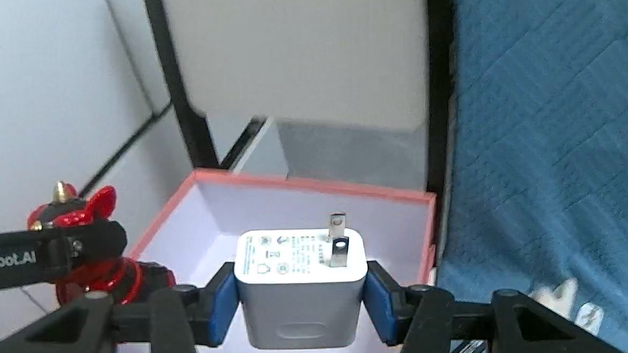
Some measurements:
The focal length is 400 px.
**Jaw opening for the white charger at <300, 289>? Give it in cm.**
About 4.2cm

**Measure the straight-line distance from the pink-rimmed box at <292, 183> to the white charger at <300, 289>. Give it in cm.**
About 35.1cm

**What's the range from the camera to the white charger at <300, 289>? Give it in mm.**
About 123mm

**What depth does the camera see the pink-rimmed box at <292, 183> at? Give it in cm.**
About 47.3cm

